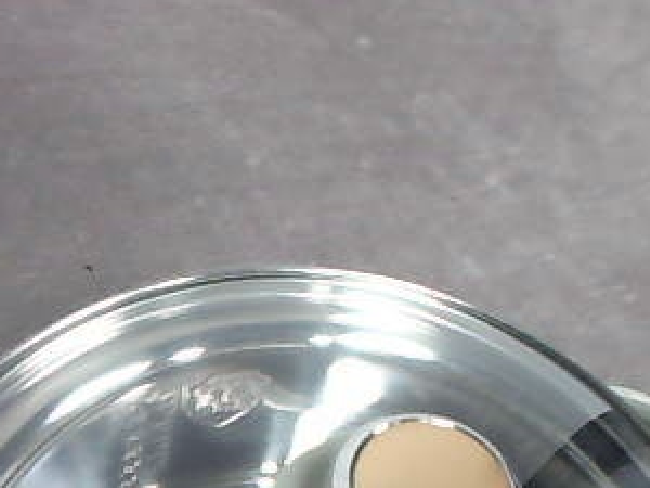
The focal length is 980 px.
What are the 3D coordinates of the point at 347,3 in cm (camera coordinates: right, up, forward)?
(1.8, 17.6, 74.7)

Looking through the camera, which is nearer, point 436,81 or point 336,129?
point 336,129

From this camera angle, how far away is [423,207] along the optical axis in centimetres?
59.8

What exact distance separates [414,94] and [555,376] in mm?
380

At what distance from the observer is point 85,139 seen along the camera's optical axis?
22.40 inches

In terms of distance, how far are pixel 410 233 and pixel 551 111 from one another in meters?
0.194

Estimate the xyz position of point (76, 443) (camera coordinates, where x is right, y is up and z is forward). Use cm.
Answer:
(-7.0, -5.7, 28.3)

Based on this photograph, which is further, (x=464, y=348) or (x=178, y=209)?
(x=178, y=209)

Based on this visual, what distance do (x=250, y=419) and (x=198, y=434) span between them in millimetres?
18

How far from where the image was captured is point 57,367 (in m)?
0.286

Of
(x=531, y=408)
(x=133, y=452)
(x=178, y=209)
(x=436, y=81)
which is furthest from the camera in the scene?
(x=436, y=81)

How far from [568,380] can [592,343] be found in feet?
0.733

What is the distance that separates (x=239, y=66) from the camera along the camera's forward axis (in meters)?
0.656

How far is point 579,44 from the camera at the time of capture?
789 mm

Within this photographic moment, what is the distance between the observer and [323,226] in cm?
56.4

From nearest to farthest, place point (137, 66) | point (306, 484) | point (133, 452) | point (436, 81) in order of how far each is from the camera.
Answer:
point (306, 484), point (133, 452), point (137, 66), point (436, 81)

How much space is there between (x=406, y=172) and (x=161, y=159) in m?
0.148

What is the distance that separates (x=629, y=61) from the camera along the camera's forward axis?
2.584ft

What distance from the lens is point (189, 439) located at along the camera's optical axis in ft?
1.003

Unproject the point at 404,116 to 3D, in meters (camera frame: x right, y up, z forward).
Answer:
(0.053, 0.084, 0.660)

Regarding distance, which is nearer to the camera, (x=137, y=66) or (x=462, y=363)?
(x=462, y=363)

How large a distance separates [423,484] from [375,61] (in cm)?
51.6

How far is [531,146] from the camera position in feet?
2.200
